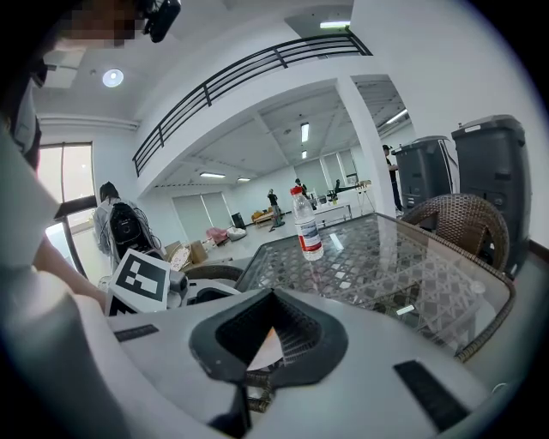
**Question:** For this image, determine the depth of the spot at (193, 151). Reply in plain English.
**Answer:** Measured from the camera, the spot at (193, 151) is 7.5 feet away.

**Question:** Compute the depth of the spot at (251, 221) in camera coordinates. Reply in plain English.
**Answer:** The camera is separated from the spot at (251, 221) by 17.8 feet.

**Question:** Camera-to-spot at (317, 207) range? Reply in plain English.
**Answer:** The photo places the spot at (317, 207) at a depth of 6.0 feet.

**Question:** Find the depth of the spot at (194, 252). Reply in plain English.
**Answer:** The camera's distance to the spot at (194, 252) comes out to 10.7 feet.

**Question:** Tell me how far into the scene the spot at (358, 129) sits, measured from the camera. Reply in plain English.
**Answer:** The distance from the camera to the spot at (358, 129) is 4.7 feet.

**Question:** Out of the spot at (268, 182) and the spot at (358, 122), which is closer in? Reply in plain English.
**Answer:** Out of the spot at (268, 182) and the spot at (358, 122), closest to the camera is the spot at (358, 122).

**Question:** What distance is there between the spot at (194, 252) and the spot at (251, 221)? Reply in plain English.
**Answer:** Between the spot at (194, 252) and the spot at (251, 221), the distance is 8.8 feet.

